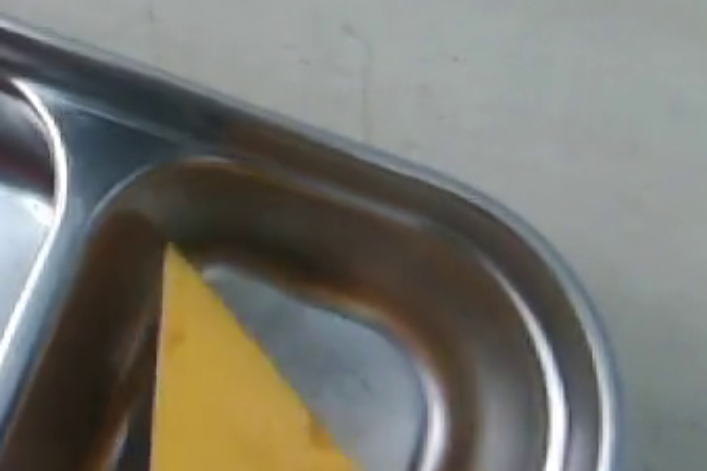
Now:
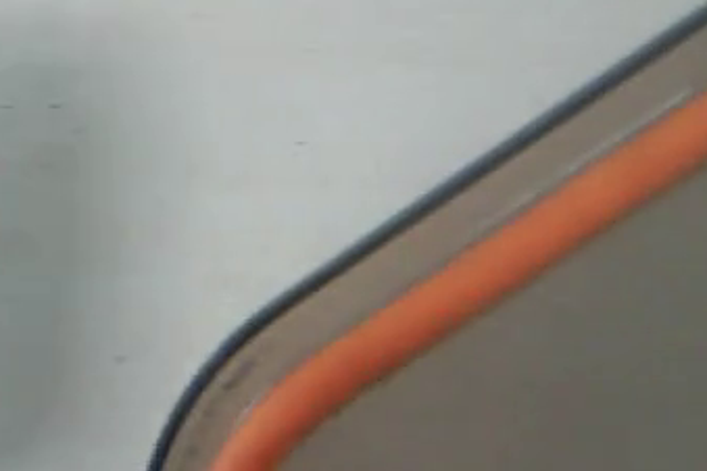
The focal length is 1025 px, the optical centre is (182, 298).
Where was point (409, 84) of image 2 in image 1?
out of view
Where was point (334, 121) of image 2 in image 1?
out of view
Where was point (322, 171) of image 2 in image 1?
out of view
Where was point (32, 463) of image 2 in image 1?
out of view
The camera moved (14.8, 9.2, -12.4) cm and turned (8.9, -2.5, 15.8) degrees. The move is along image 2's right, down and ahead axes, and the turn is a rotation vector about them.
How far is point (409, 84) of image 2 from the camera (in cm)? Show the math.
In image 1: out of view, so can't triangulate
Estimated depth ≈ 29.2 cm
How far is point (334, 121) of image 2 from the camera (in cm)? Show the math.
In image 1: out of view, so can't triangulate
Estimated depth ≈ 29.4 cm
